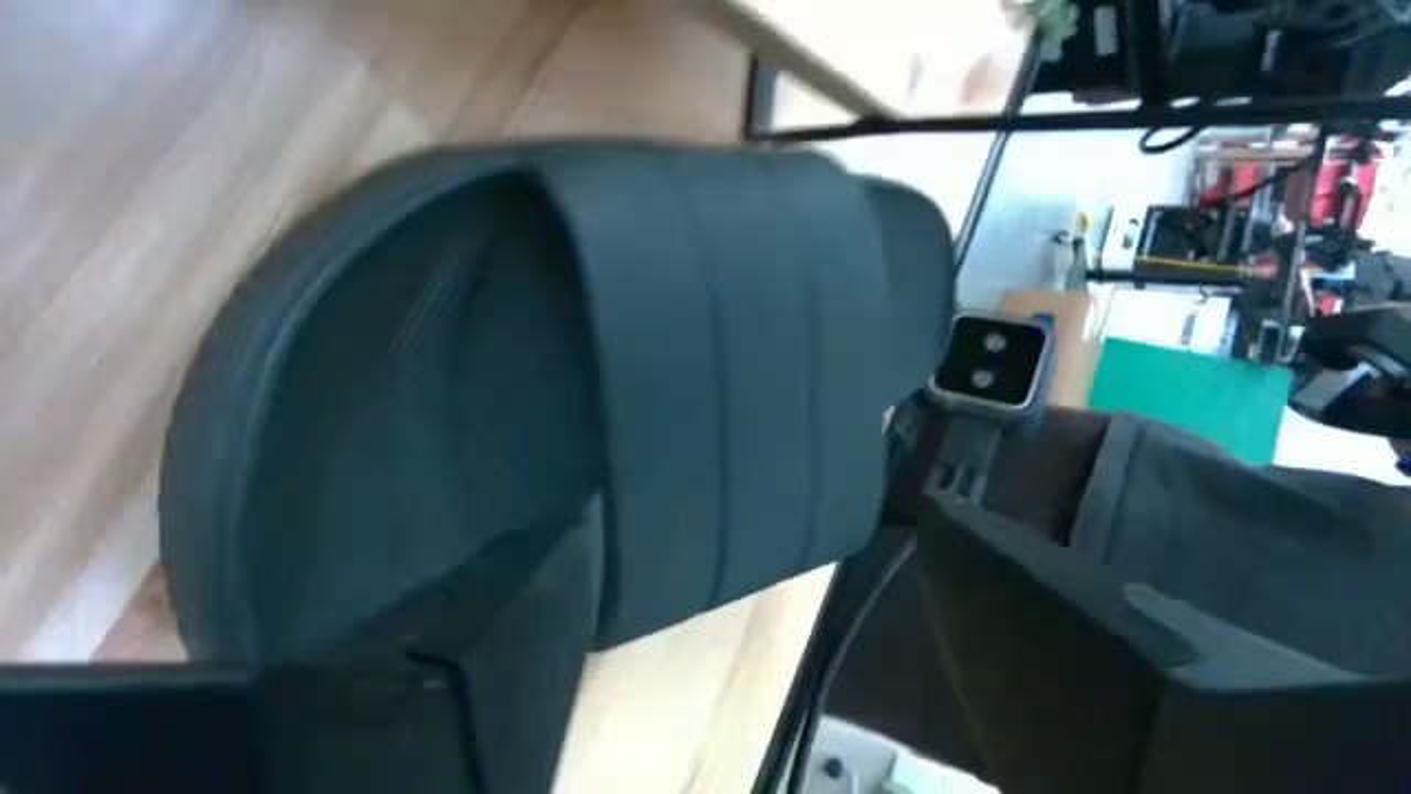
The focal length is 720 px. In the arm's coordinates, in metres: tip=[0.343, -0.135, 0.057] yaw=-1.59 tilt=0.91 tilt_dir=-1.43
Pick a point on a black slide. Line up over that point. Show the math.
Black slide: at (552, 398)
Spot straight below the gripper: (650, 492)
Gap right in the picture: about -0.003 m
Gap up in the picture: about 0.015 m
Picture right, in the arm's axes = (cos(yaw), sin(yaw)) = (cos(-1.59), sin(-1.59)) = (-0.019, -1.000)
Picture up, in the arm's axes = (-sin(yaw), cos(yaw)) = (1.000, -0.019)
Move = gap right * picture right + gap up * picture up = -0.003 * (-0.019, -1.000) + 0.015 * (1.000, -0.019) = (0.015, 0.003) m
New position = tip + move = (0.343, -0.135) + (0.015, 0.003) = (0.358, -0.132) m
Length of the move = sqrt(0.015^2 + 0.003^2) = 0.015 m
Lined up to begin with (within 0.02 m)? 0.015 < 0.02, so yes
